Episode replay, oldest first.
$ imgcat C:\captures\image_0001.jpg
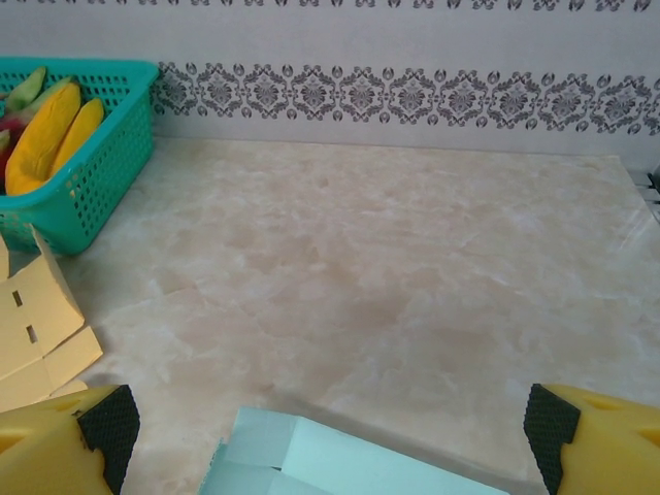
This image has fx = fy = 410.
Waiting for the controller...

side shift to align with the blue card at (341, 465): 0.3 inches to the right
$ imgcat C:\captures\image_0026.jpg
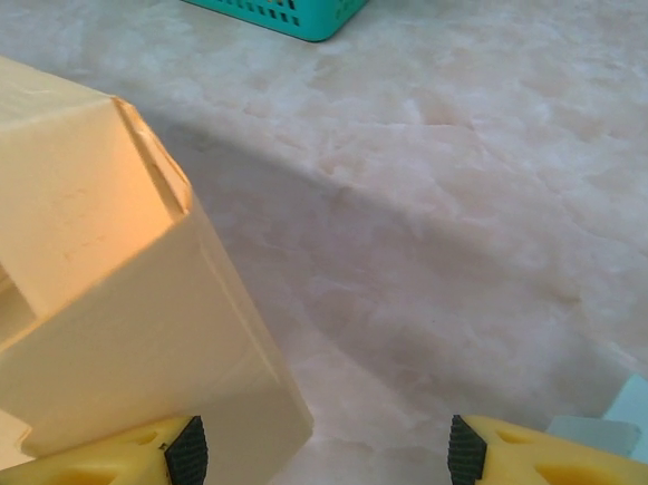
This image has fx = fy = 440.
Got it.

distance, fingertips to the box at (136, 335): 1.8 inches
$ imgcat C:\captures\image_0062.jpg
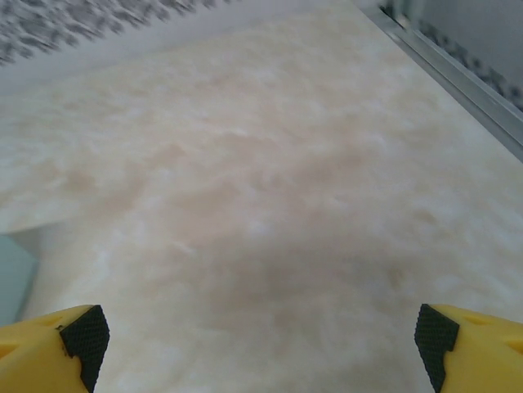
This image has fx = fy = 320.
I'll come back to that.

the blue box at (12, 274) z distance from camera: 8.4 inches
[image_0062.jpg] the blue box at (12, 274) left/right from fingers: 6.6 inches to the left
